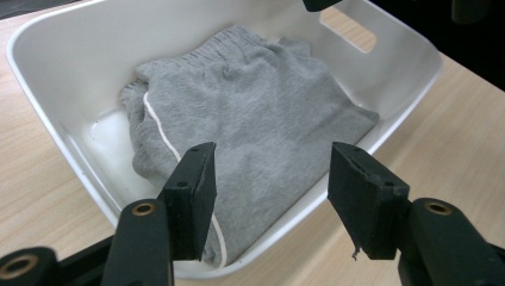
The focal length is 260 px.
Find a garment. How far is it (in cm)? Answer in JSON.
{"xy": [256, 101], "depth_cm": 23.2}
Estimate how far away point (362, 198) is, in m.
0.077
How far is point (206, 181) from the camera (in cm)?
8.6
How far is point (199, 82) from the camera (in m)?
0.216
